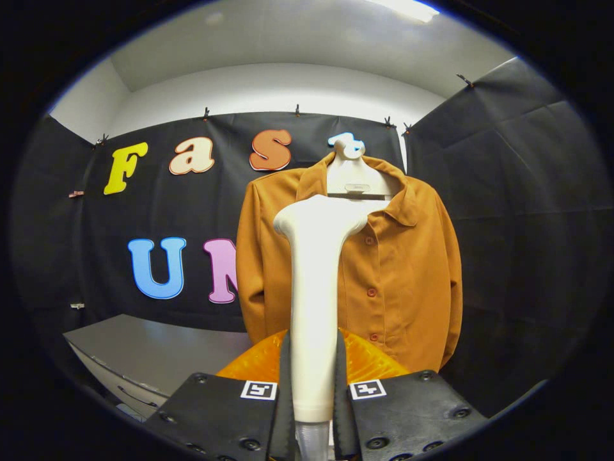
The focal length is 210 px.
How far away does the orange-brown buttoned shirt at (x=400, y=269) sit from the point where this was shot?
34.1 centimetres

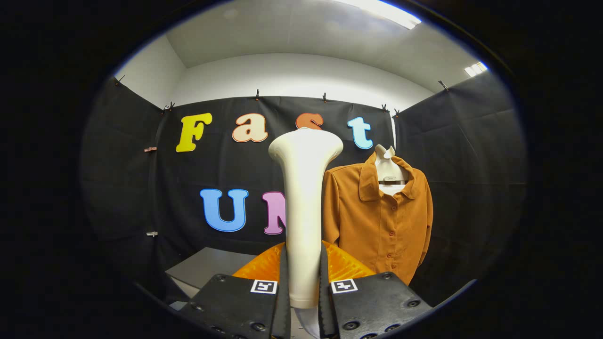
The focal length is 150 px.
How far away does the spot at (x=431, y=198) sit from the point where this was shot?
44.5 centimetres

